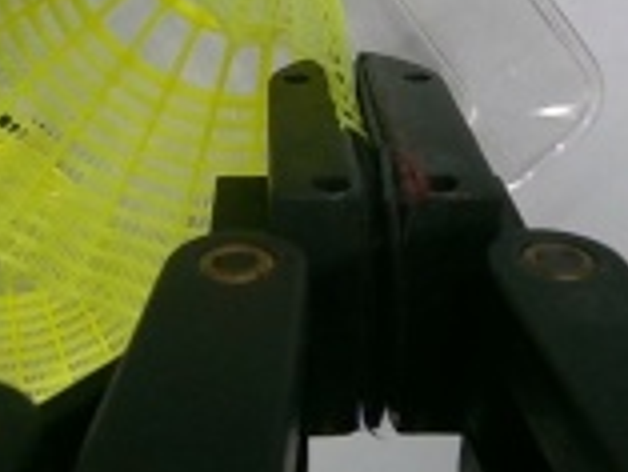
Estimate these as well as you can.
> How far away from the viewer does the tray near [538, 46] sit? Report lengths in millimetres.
approx. 242 millimetres
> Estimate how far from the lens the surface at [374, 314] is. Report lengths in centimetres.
approx. 8.9 centimetres
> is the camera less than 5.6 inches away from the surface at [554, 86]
no
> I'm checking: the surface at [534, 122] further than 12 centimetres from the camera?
yes
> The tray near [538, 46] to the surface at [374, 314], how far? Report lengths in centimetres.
approx. 17.4 centimetres
